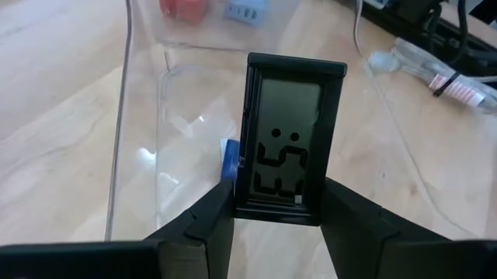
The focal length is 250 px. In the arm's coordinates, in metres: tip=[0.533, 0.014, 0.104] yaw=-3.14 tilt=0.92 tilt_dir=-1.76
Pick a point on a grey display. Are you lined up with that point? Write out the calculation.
Grey display: at (286, 136)
Going straight down, the gripper lands at: (273, 185)
Gap right in the image ≈ -0.002 m
Gap up in the image ≈ 0.012 m
Image right, in the arm's axes = (cos(yaw), sin(yaw)) = (cos(-3.14), sin(-3.14)) = (-1.000, -0.002)
Image up, in the arm's axes = (-sin(yaw), cos(yaw)) = (0.002, -1.000)
Move = gap right · image right + gap up · image up = -0.002 · (-1.000, -0.002) + 0.012 · (0.002, -1.000) = (0.002, -0.012) m
Target = tip + move = (0.533, 0.014) + (0.002, -0.012) = (0.535, 0.002) m
Distance to move = √(0.002² + (-0.012)²) = 0.012 m
Lined up (within 0.02 m)? 0.012 < 0.02, so yes
